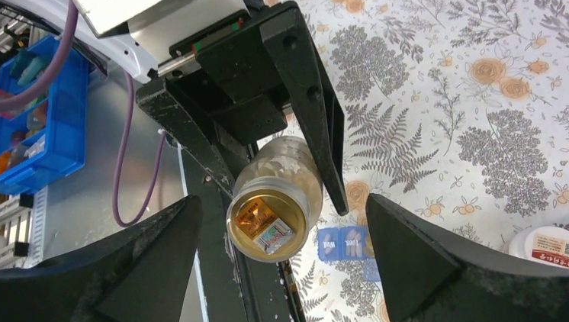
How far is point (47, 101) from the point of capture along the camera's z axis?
0.673 meters

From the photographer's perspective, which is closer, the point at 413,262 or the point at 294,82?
the point at 413,262

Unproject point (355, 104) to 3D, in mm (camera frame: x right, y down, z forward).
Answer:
(105, -83, 487)

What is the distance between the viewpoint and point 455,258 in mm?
76

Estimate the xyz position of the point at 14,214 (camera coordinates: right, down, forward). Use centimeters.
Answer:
(-57.7, 11.5, 69.8)

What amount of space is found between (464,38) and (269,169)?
421mm

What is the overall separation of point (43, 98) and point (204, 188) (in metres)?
0.482

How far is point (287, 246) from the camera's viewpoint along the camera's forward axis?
156 mm

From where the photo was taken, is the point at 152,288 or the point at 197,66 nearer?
the point at 152,288

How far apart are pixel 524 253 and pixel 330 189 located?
181 mm

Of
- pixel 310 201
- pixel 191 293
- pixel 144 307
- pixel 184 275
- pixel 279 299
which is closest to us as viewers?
pixel 144 307

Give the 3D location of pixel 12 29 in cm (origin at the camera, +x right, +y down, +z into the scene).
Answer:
(-88.0, -42.6, 105.5)

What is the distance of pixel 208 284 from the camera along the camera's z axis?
1.549 ft

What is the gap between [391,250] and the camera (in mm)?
115

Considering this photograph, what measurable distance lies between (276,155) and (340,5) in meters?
0.464

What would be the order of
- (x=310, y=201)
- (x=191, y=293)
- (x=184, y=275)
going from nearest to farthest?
(x=184, y=275), (x=310, y=201), (x=191, y=293)

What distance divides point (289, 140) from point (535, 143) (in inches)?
12.86

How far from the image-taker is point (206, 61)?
0.178 meters

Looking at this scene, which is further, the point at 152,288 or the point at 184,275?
the point at 184,275

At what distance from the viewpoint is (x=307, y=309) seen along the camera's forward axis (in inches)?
16.23

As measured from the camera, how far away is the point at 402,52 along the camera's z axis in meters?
0.488

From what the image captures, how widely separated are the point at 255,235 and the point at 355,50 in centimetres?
44.0

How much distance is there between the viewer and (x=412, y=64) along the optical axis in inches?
18.65
